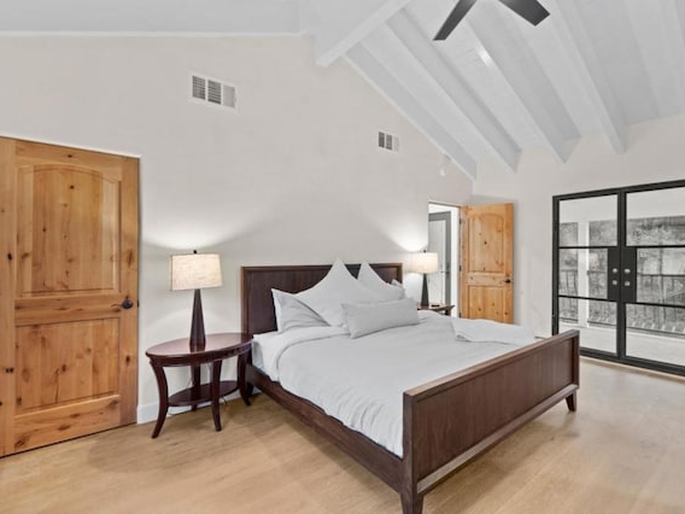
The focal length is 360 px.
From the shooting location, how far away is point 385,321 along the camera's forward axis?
3239 millimetres

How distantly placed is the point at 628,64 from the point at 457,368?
3.67m

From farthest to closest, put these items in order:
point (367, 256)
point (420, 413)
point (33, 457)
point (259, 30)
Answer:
point (367, 256) → point (259, 30) → point (33, 457) → point (420, 413)

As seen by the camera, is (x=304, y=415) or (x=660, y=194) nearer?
(x=304, y=415)

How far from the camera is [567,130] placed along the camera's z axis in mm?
4690

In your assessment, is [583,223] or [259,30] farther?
[583,223]

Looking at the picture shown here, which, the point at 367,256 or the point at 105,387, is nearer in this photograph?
the point at 105,387

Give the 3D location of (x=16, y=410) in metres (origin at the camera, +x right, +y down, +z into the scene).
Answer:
(-2.19, 1.03, 2.48)

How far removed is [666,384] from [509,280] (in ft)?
6.83

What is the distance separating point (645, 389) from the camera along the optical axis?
3.51m

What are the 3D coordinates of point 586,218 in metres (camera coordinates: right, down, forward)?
(3.21, -0.50, 4.69)

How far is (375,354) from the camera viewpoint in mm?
2529

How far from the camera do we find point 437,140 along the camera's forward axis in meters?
5.24

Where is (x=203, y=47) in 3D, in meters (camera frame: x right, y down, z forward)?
(-1.24, -1.86, 3.24)

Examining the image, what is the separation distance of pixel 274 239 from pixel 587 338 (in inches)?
170

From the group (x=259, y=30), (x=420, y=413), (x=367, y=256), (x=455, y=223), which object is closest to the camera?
(x=420, y=413)

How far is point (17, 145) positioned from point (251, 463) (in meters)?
2.62

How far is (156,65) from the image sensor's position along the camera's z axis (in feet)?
9.83

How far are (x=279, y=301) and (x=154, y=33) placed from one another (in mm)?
2447

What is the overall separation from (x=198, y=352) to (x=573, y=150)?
5.10 metres

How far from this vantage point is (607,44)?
3421 millimetres

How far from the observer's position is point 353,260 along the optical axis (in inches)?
171

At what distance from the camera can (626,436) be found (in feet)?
8.53
